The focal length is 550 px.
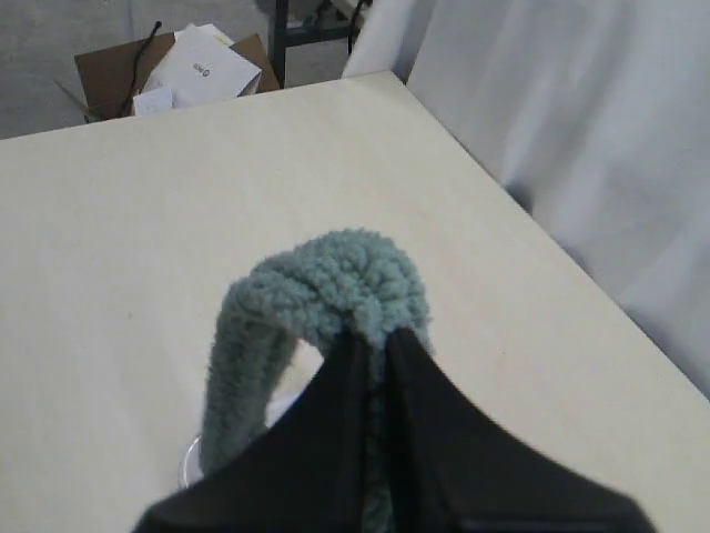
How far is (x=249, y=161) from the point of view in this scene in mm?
592

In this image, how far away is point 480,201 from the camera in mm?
622

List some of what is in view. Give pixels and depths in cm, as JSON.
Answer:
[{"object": "scarf", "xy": [334, 282], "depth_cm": 12.5}]

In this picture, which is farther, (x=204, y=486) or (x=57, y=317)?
(x=57, y=317)

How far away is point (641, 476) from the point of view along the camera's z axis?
44.5 cm

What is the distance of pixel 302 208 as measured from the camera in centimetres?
56.3

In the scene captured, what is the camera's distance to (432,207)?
0.602 meters

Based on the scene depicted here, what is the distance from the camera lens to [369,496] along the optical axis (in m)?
0.112

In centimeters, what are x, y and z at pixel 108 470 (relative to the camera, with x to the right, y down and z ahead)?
(-16.6, 15.2, 37.2)

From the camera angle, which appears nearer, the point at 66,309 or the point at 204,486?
the point at 204,486

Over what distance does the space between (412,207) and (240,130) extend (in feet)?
0.700

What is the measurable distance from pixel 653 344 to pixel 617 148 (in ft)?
0.639

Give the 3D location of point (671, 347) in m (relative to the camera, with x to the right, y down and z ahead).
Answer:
(0.304, 0.098, 0.529)

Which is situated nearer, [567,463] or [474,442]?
[474,442]

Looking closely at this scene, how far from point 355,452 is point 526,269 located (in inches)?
20.81

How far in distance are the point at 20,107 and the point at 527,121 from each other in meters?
1.616

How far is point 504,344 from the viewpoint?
50.2cm

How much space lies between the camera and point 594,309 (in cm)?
55.2
